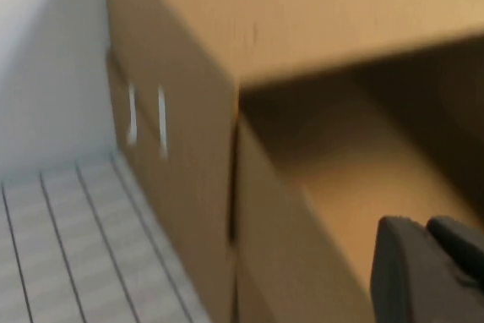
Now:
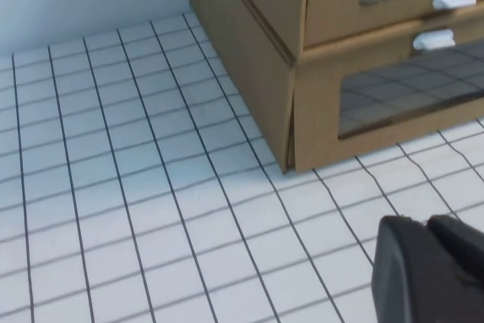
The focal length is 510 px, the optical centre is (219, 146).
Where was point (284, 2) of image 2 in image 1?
[217, 180]
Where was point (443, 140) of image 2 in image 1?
hidden
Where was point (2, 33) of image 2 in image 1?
out of view
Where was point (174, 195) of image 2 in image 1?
out of view
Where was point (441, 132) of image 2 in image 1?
hidden
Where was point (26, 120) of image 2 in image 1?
out of view
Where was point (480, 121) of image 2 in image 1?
hidden
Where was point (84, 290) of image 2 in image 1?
out of view
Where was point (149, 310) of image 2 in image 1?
out of view
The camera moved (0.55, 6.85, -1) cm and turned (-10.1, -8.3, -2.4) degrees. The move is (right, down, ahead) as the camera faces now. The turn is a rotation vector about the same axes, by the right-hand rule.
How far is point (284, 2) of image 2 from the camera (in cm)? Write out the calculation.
Match in image 1: (217, 180)
Lens distortion: small
Corrected for the turn = (217, 180) rotated by (10.1, 8.3, 2.4) degrees = (292, 91)
Parallax in y = 91 - 2 = 89 px
Pixels from centre = 91 - 146 = -55 px
Depth = (focal length * move down - pixels from centre * move ahead) / parallax = (510 * 6.85 - (-55) * (-1)) / 89 = (3493.5 - 55) / 89 = 3438.5 / 89 = 38.6 cm
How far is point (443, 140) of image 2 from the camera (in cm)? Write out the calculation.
Match in image 1: hidden, so can't triangulate
Depth by eye ~ 52.8 cm
